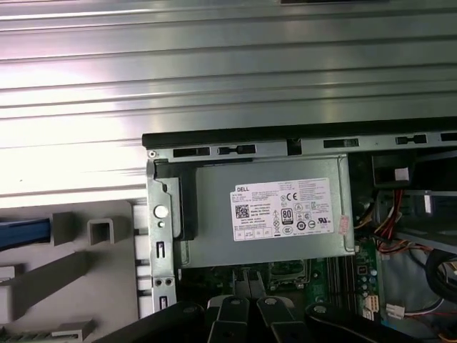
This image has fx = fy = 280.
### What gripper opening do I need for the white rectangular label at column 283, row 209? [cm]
4.3 centimetres

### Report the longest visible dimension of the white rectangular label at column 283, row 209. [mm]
77 millimetres

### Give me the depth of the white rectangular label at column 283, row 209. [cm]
21.7 centimetres

